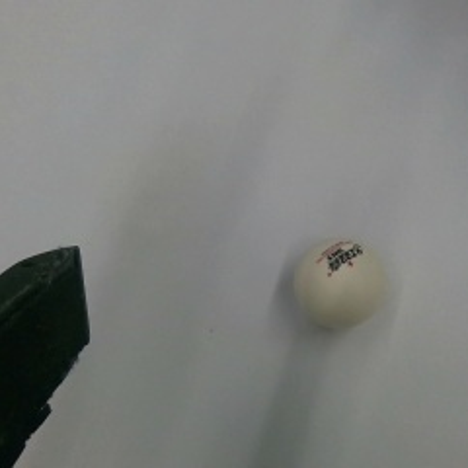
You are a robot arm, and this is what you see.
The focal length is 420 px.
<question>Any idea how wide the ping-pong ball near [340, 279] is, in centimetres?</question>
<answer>Approx. 3.9 cm</answer>
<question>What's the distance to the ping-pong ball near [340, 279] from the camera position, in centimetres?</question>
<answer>Approx. 17.4 cm</answer>
